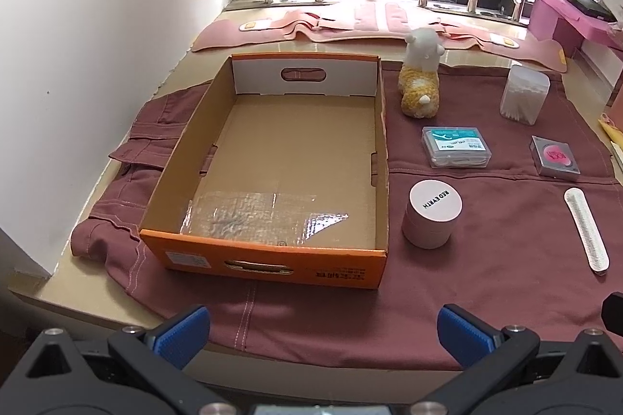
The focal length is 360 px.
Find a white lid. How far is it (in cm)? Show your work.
Pixel: (432, 212)
Opposite edges: (411, 188), (460, 213)
Size in the image = √((460 - 411)² + (213 - 188)²) = 55 px
True size ≈ 5.5 cm
Distance from the camera = focal length · true size / size in the image = 360 · 5.5 / 55 = 36.0 cm
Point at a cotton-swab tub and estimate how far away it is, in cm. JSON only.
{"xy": [523, 94], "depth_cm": 46.0}
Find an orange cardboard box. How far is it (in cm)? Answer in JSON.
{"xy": [274, 265], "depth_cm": 31.3}
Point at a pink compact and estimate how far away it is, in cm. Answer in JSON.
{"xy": [556, 156], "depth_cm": 42.7}
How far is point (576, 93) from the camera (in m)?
0.568
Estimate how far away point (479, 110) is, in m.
0.516
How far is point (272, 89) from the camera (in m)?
0.532
